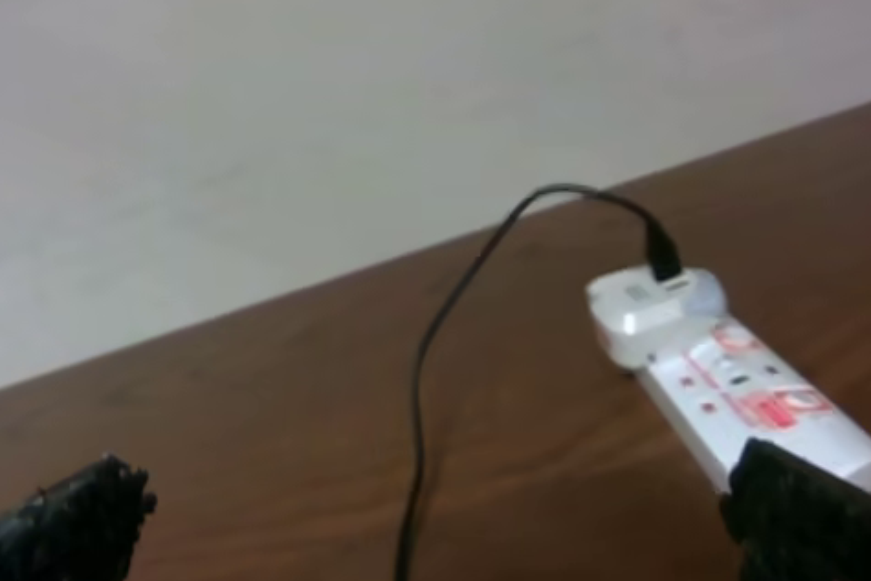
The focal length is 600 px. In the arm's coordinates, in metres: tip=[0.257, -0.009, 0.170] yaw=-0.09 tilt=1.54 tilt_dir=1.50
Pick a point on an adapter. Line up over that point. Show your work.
Adapter: pixel (653, 310)
Spot straight below the gripper: below the image
Offset right in the image ~ 0.095 m
Offset up in the image ~ 0.218 m
Image right, in the arm's axes = (cos(yaw), sin(yaw)) = (cos(-0.09), sin(-0.09)) = (0.996, -0.090)
Image up, in the arm's axes = (-sin(yaw), cos(yaw)) = (0.090, 0.996)
Move = offset right * image right + offset up * image up = 0.095 * (0.996, -0.090) + 0.218 * (0.090, 0.996) = (0.114, 0.209) m
Goal = tip + move = (0.257, -0.009) + (0.114, 0.209) = (0.371, 0.200) m
Length of the move = sqrt(0.114**2 + 0.209**2) = 0.238 m
Lined up before moving (within 0.02 m)? 0.238 >= 0.02, so no
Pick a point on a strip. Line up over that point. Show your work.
Strip: pixel (761, 402)
Spot straight below the gripper: below the image
Offset right in the image ~ 0.125 m
Offset up in the image ~ 0.165 m
Image right, in the arm's axes = (cos(yaw), sin(yaw)) = (cos(-0.09), sin(-0.09)) = (0.996, -0.090)
Image up, in the arm's axes = (-sin(yaw), cos(yaw)) = (0.090, 0.996)
Move = offset right * image right + offset up * image up = 0.125 * (0.996, -0.090) + 0.165 * (0.090, 0.996) = (0.139, 0.153) m
Goal = tip + move = (0.257, -0.009) + (0.139, 0.153) = (0.396, 0.144) m
Length of the move = sqrt(0.139**2 + 0.153**2) = 0.207 m
Lined up before moving (within 0.02 m)? 0.207 >= 0.02, so no
